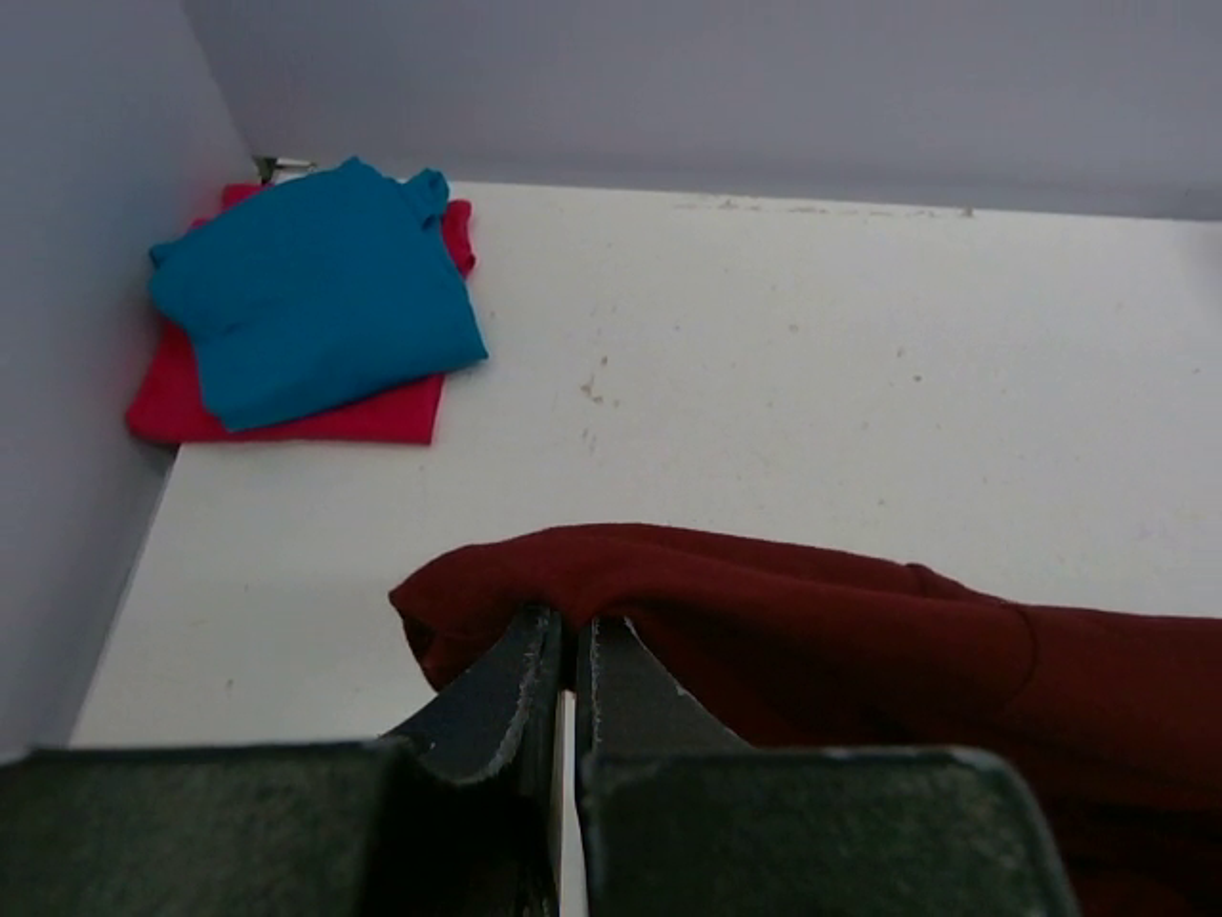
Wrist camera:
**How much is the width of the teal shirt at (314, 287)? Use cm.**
19.6 cm

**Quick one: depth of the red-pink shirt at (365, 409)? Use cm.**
54.4 cm

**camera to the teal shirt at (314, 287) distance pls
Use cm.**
54.2 cm

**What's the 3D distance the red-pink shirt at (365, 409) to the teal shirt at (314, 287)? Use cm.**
9.7 cm

